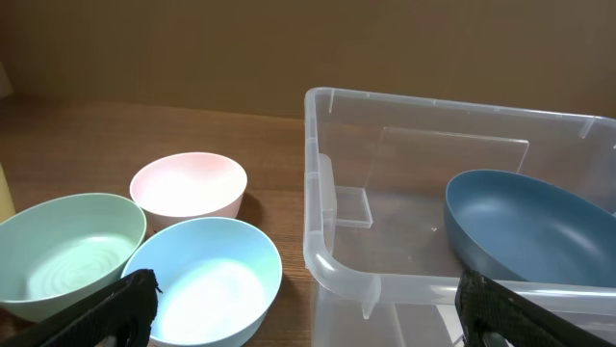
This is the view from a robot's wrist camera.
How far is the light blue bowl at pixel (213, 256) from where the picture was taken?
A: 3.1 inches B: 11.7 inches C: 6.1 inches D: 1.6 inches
B

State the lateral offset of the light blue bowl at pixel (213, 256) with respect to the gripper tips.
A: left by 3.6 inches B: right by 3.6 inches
A

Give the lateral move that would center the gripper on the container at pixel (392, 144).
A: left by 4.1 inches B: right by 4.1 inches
B

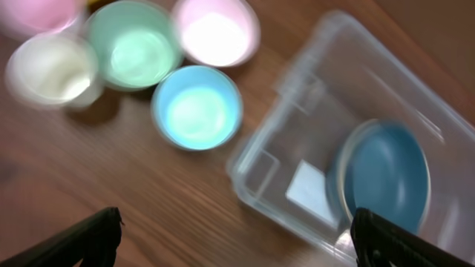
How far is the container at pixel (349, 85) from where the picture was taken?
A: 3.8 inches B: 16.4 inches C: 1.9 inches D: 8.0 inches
B

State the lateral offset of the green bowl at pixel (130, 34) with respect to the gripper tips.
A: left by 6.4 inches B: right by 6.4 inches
A

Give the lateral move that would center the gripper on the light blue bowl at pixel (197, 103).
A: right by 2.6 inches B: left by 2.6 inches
B

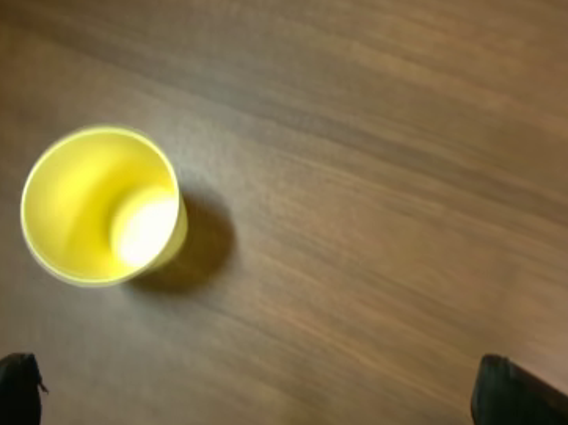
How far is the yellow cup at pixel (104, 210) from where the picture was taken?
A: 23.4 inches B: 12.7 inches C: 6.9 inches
B

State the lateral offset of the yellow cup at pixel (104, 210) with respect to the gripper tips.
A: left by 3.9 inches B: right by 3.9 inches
A

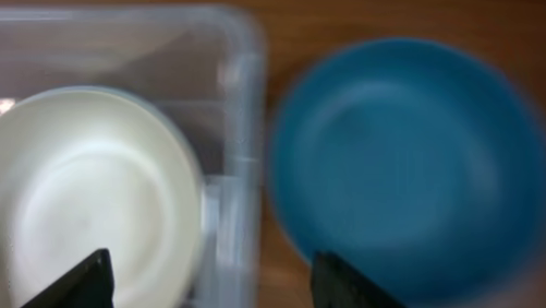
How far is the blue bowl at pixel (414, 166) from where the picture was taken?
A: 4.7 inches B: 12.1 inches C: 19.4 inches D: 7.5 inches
B

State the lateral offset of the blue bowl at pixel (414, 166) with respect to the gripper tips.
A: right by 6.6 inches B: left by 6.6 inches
A

